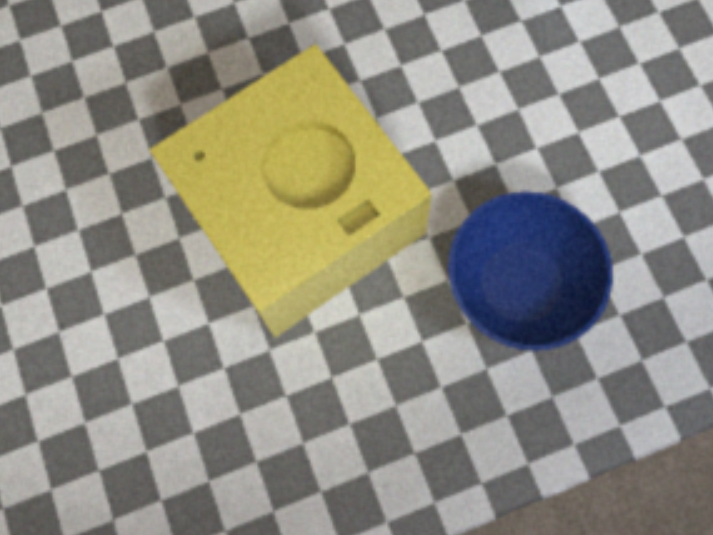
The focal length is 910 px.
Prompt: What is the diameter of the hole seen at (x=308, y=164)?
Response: approx. 2 inches

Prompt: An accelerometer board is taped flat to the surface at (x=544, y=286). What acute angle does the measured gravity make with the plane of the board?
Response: approx. 90°

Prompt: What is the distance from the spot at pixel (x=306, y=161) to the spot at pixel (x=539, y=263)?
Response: approx. 6 inches

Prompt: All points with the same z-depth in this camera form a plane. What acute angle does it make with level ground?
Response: approx. 14°

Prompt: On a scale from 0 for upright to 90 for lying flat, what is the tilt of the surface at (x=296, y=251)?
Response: approx. 90°

